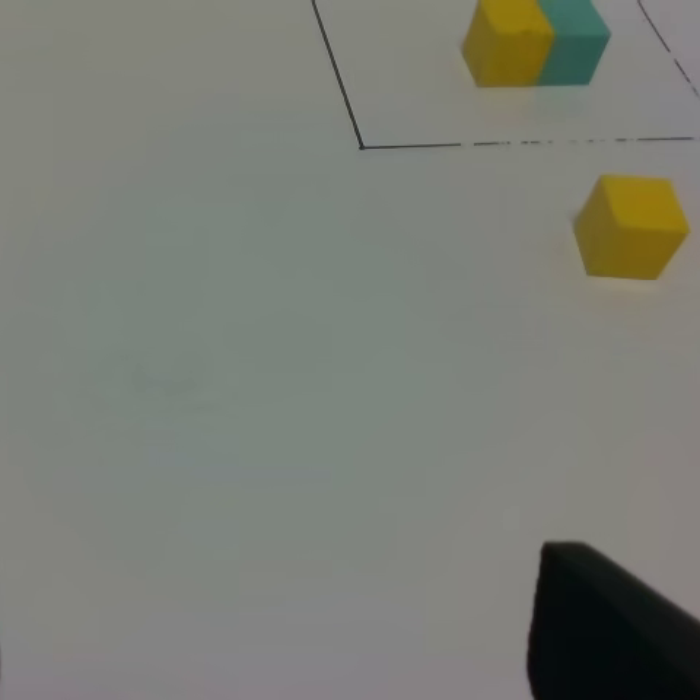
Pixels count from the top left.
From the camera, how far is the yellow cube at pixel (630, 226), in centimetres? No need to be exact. 47 centimetres.
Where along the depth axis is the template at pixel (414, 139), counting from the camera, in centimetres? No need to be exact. 55 centimetres.
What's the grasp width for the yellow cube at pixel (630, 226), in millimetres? 61 millimetres.
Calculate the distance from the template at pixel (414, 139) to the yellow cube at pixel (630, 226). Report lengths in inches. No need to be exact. 6 inches.
